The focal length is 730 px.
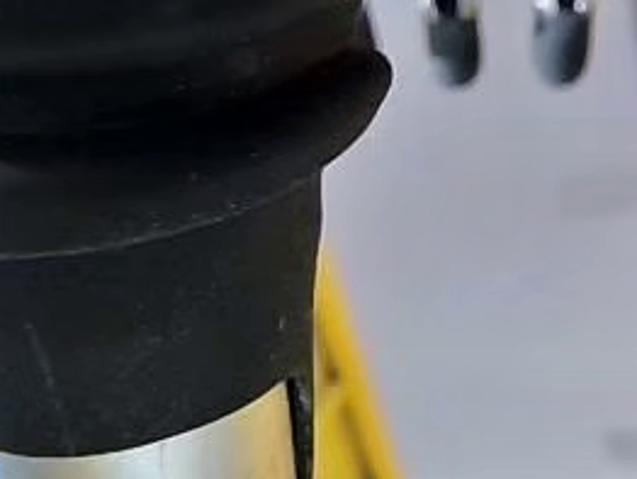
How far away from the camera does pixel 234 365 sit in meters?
0.091

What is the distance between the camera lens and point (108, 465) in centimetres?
9.5

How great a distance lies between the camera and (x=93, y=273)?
0.258ft

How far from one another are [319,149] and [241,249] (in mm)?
15

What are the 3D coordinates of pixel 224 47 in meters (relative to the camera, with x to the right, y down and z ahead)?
(-0.008, -0.016, 0.064)

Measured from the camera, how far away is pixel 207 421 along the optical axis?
0.310 feet

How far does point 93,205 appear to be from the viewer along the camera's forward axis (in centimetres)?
6.6

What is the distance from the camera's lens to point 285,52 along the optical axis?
0.224ft

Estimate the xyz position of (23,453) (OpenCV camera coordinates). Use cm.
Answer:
(-3.2, 2.4, 9.4)

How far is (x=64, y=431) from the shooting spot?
9.1cm

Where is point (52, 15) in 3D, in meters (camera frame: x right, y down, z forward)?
(-0.019, -0.016, 0.056)

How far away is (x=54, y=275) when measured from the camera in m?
0.079

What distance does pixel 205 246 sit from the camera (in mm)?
80

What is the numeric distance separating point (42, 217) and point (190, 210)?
0.037ft
